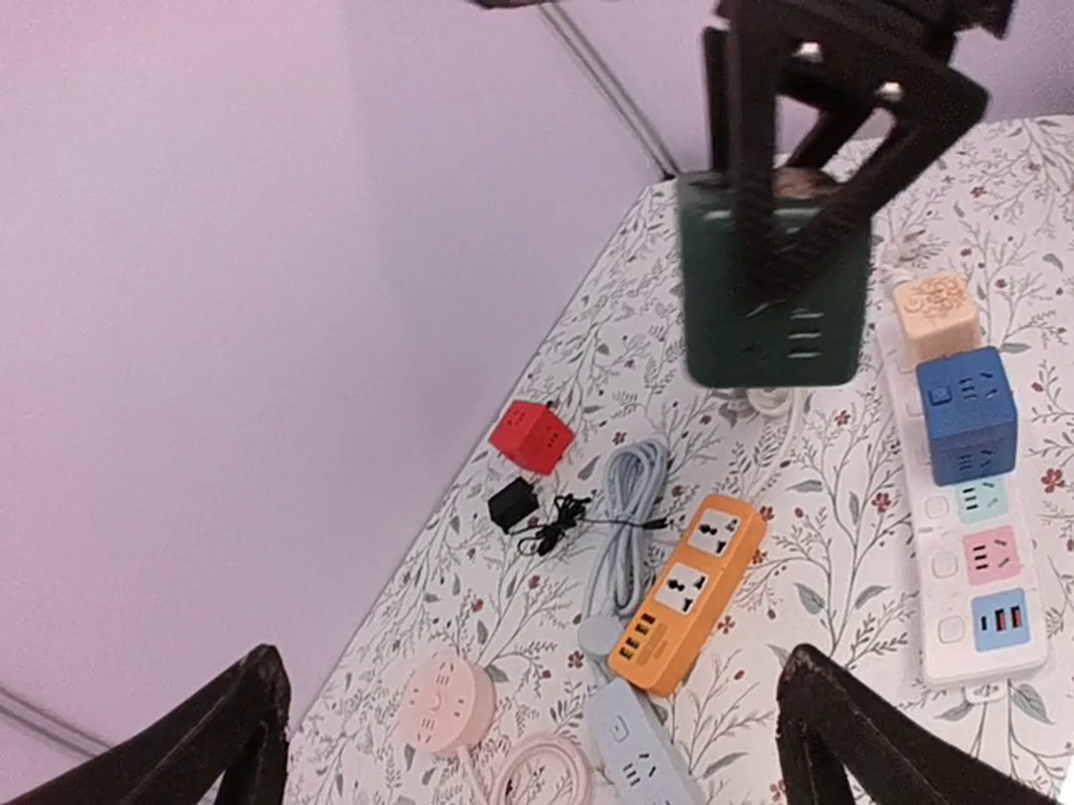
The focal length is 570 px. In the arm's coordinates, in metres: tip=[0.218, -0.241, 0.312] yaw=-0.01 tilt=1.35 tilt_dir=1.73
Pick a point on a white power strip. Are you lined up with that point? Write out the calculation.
White power strip: at (982, 612)
Spot straight below the gripper: (841, 791)
Error right in the picture ≈ 0.114 m
Error up in the picture ≈ 0.067 m
Picture right, in the arm's axes = (cos(yaw), sin(yaw)) = (cos(-0.01), sin(-0.01)) = (1.000, -0.010)
Picture up, in the arm's axes = (-sin(yaw), cos(yaw)) = (0.010, 1.000)
Move = error right * picture right + error up * picture up = 0.114 * (1.000, -0.010) + 0.067 * (0.010, 1.000) = (0.115, 0.066) m
Target = tip + move = (0.218, -0.241) + (0.115, 0.066) = (0.333, -0.175) m
Length of the move = sqrt(0.115^2 + 0.066^2) = 0.133 m
Lined up (within 0.02 m)? 0.133 >= 0.02, so no
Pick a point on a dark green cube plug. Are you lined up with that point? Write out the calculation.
Dark green cube plug: at (802, 339)
Spot straight below the gripper: (841, 791)
Error right in the picture ≈ 0.069 m (as if seen from straight overhead; perspective puts the point's pixel left of the landing spot)
Error up in the picture ≈ 0.083 m
Picture right, in the arm's axes = (cos(yaw), sin(yaw)) = (cos(-0.01), sin(-0.01)) = (1.000, -0.010)
Picture up, in the arm's axes = (-sin(yaw), cos(yaw)) = (0.010, 1.000)
Move = error right * picture right + error up * picture up = 0.069 * (1.000, -0.010) + 0.083 * (0.010, 1.000) = (0.070, 0.082) m
Target = tip + move = (0.218, -0.241) + (0.070, 0.082) = (0.288, -0.159) m
Length of the move = sqrt(0.070^2 + 0.082^2) = 0.108 m
Lined up (within 0.02 m)? 0.108 >= 0.02, so no
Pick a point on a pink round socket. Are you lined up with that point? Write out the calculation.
Pink round socket: at (448, 695)
Spot straight below the gripper: (841, 791)
Error right in the picture ≈ -0.311 m
Error up in the picture ≈ 0.141 m
Picture right, in the arm's axes = (cos(yaw), sin(yaw)) = (cos(-0.01), sin(-0.01)) = (1.000, -0.010)
Picture up, in the arm's axes = (-sin(yaw), cos(yaw)) = (0.010, 1.000)
Move = error right * picture right + error up * picture up = -0.311 * (1.000, -0.010) + 0.141 * (0.010, 1.000) = (-0.310, 0.144) m
Target = tip + move = (0.218, -0.241) + (-0.310, 0.144) = (-0.092, -0.097) m
Length of the move = sqrt((-0.310)^2 + 0.144^2) = 0.342 m
Lined up (within 0.02 m)? 0.342 >= 0.02, so no
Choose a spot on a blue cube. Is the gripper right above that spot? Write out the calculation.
Blue cube: at (967, 401)
Spot straight below the gripper: (841, 791)
Error right in the picture ≈ 0.155 m
Error up in the picture ≈ 0.168 m
Picture right, in the arm's axes = (cos(yaw), sin(yaw)) = (cos(-0.01), sin(-0.01)) = (1.000, -0.010)
Picture up, in the arm's axes = (-sin(yaw), cos(yaw)) = (0.010, 1.000)
Move = error right * picture right + error up * picture up = 0.155 * (1.000, -0.010) + 0.168 * (0.010, 1.000) = (0.157, 0.166) m
Target = tip + move = (0.218, -0.241) + (0.157, 0.166) = (0.375, -0.075) m
Length of the move = sqrt(0.157^2 + 0.166^2) = 0.228 m
Lined up (within 0.02 m)? 0.228 >= 0.02, so no
